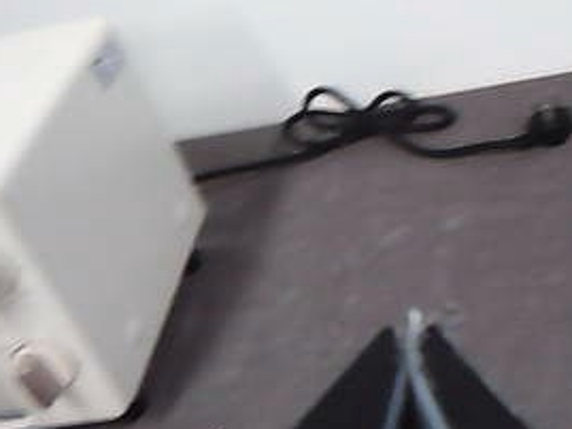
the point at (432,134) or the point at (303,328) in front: point at (303,328)
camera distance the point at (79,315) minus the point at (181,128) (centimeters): -33.4
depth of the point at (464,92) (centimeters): 83.6
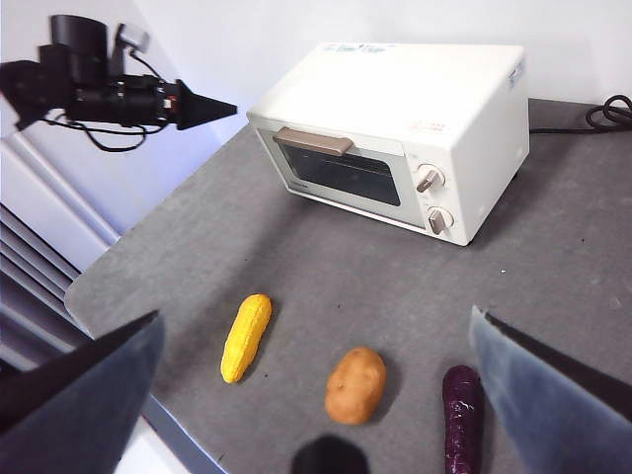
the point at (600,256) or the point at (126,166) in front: point at (600,256)
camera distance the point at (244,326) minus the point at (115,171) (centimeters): -88.9
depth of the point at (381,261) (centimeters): 67.9
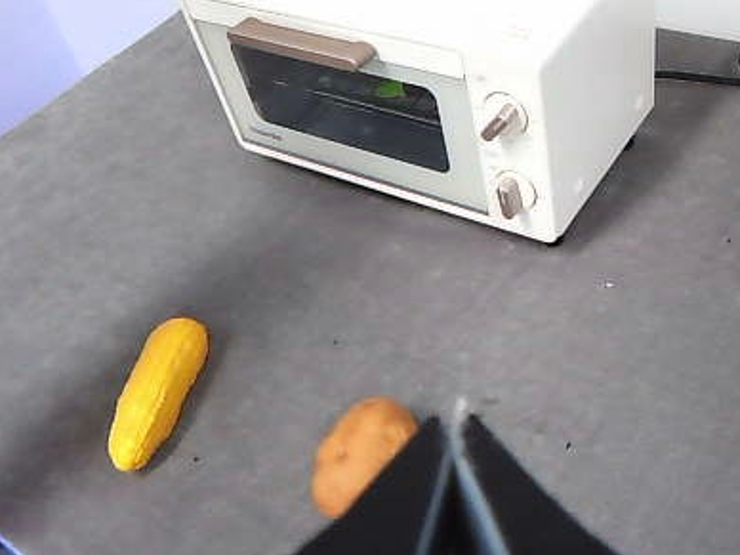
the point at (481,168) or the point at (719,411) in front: point at (719,411)
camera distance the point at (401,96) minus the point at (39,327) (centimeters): -11.3
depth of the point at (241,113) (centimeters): 85.2
